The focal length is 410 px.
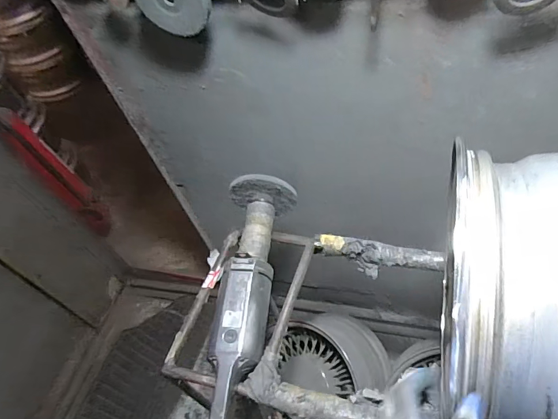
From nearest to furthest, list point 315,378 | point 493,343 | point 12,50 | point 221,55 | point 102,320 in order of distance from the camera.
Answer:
1. point 493,343
2. point 221,55
3. point 315,378
4. point 102,320
5. point 12,50

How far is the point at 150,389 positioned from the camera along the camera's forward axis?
4.664 feet

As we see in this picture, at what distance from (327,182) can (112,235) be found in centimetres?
116.6

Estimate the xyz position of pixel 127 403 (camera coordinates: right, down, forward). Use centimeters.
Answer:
(-50.4, 65.9, 141.1)

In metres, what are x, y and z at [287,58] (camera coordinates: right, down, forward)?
(0.023, -0.284, 0.798)

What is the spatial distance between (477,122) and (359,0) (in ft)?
1.041

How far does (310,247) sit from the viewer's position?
2.748 feet

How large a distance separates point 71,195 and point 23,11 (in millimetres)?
1393

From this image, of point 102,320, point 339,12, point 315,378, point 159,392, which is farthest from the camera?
point 102,320

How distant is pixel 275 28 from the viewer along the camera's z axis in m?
0.756

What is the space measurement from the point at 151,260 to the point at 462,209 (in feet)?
5.069

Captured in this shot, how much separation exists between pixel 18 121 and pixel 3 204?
25.3cm

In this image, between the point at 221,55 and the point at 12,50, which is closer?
the point at 221,55

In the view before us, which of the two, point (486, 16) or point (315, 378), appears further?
point (315, 378)

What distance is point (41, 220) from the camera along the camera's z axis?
1.446 m

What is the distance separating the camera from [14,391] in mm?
1358

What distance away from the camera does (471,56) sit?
26.91 inches

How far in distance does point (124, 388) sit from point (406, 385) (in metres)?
1.328

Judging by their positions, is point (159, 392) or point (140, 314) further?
point (140, 314)

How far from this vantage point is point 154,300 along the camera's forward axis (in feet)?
5.373

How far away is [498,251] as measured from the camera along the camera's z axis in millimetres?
370

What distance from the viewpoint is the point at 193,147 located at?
3.295 feet

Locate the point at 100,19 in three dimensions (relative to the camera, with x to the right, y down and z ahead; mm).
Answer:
(-326, -351, 840)
